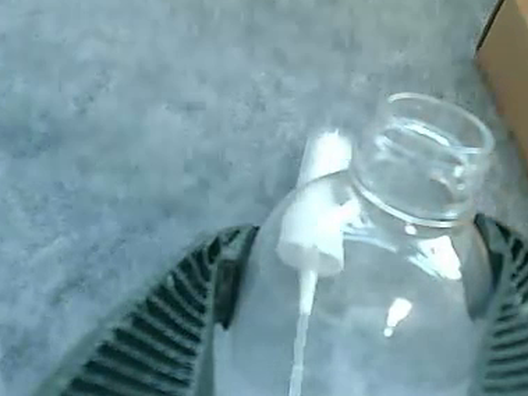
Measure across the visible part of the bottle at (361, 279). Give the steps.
True span ≈ 4.0 cm
Opposite edges: (250, 253), (481, 307)
Span in the image = sqrt((481 - 250)^2 + (307 - 253)^2) = 237 px
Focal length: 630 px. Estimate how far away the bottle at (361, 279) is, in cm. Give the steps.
Depth = focal length * true span / span in the image = 630 * 4.0 / 237 = 10.6 cm
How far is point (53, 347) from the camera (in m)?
0.164
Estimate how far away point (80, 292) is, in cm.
17.5
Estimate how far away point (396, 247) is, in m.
0.100
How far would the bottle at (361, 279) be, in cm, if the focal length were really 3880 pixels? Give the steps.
Depth = focal length * true span / span in the image = 3880 * 4.0 / 237 = 65.5 cm
